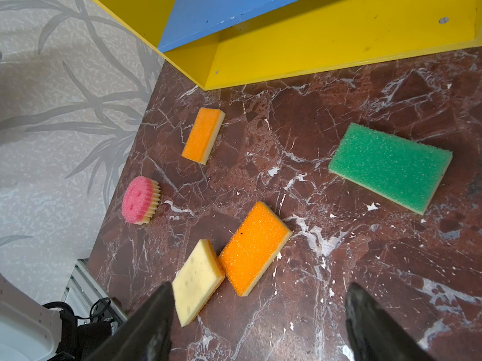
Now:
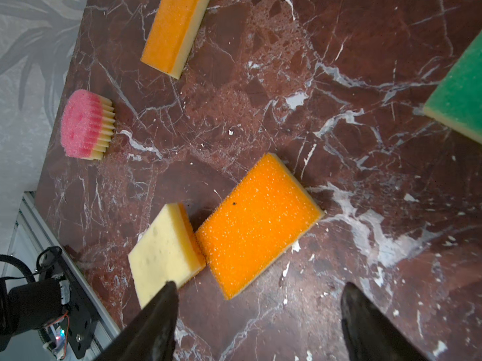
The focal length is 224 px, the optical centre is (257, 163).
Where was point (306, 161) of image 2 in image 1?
[281, 204]
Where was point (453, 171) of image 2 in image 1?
[348, 199]
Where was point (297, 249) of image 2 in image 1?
[280, 257]
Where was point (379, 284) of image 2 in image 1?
[324, 267]
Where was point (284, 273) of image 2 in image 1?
[273, 274]
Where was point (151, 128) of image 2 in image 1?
[186, 197]
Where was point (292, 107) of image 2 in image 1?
[271, 175]
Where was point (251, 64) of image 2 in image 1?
[248, 153]
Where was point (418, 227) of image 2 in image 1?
[338, 230]
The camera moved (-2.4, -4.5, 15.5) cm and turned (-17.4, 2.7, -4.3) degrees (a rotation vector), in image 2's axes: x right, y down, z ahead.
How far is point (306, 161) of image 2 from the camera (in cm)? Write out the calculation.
Match in image 1: (281, 204)
Lens distortion: small
With the camera's turn undone = (281, 204) rotated by (17.4, -2.7, 4.3) degrees = (270, 137)
Shift in x = 270 - 306 = -36 px
Pixels from centre = 270 - 257 = 13 px
Depth = (focal length · move right - pixels from centre · move ahead) / shift = (224 · (-2.4) - 13 · 15.5) / (-36) = (-537.6 - 201.5) / (-36) = -739.1 / (-36) = 20.5 cm
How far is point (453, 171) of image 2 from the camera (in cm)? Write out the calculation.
Match in image 1: (348, 199)
Lens distortion: small
With the camera's turn undone = (348, 199) rotated by (17.4, -2.7, 4.3) degrees = (335, 137)
Shift in x = 335 - 453 = -118 px
Pixels from centre = 335 - 257 = 78 px
Depth = (focal length · move right - pixels from centre · move ahead) / shift = (224 · (-2.4) - 78 · 15.5) / (-118) = (-537.6 - 1209) / (-118) = -1746.6 / (-118) = 14.8 cm
